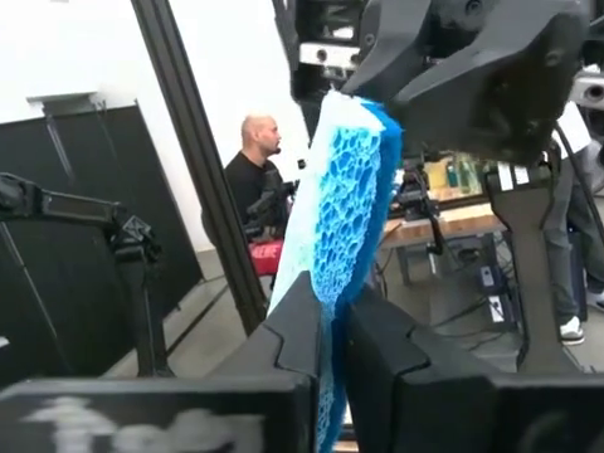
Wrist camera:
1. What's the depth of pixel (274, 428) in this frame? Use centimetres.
About 3 cm
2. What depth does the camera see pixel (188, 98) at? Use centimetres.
About 49 cm
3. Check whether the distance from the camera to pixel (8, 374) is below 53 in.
No
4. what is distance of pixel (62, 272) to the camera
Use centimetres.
About 249 cm
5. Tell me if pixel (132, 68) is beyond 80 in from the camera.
Yes
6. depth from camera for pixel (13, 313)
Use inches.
About 85 in
